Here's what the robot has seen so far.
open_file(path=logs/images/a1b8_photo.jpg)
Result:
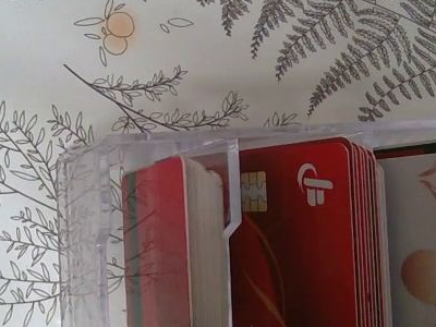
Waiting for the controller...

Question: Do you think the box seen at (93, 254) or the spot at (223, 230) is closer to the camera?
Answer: The spot at (223, 230)

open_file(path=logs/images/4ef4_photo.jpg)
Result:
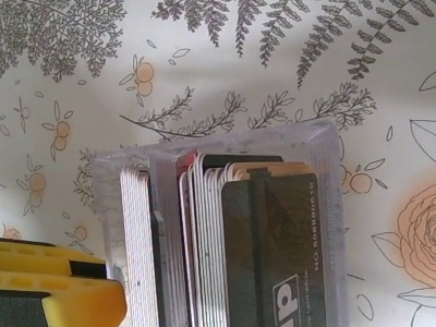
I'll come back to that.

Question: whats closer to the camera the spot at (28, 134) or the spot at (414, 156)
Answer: The spot at (414, 156)

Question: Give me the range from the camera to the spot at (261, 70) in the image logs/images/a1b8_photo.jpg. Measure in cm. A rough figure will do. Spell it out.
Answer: Seventeen centimetres

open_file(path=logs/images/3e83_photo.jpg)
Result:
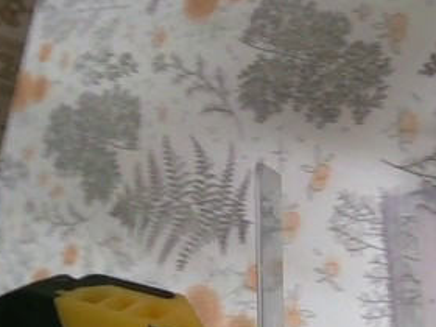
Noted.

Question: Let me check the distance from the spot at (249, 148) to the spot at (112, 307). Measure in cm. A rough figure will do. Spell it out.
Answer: Twenty-three centimetres

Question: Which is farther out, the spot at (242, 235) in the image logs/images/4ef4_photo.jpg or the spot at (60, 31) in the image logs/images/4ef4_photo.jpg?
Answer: The spot at (60, 31) in the image logs/images/4ef4_photo.jpg

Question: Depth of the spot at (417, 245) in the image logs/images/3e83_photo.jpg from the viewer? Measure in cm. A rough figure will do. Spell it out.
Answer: Twenty-six centimetres

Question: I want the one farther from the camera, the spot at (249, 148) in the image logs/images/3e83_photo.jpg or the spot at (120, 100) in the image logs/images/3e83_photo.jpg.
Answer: The spot at (120, 100) in the image logs/images/3e83_photo.jpg

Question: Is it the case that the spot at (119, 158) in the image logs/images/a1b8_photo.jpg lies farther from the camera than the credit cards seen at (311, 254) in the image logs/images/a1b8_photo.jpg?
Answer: Yep

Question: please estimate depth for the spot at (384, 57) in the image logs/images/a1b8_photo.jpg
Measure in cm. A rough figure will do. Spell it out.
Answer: Eighteen centimetres

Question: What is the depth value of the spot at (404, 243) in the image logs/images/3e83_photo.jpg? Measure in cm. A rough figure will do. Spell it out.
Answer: Thirty-two centimetres

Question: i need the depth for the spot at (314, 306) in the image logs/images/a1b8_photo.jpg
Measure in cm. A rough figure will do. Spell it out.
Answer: Ten centimetres

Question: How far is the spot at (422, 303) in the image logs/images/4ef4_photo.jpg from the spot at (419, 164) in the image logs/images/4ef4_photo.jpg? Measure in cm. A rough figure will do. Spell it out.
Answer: Five centimetres

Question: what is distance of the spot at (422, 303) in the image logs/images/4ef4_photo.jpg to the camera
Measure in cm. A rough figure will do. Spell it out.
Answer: Sixteen centimetres

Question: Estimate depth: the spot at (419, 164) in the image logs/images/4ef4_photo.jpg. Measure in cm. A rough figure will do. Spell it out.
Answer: Sixteen centimetres

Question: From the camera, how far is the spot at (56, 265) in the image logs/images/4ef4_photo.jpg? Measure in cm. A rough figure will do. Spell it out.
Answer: Eighteen centimetres

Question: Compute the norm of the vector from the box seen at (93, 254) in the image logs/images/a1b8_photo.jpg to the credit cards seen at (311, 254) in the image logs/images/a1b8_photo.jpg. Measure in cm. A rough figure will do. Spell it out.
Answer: Eight centimetres

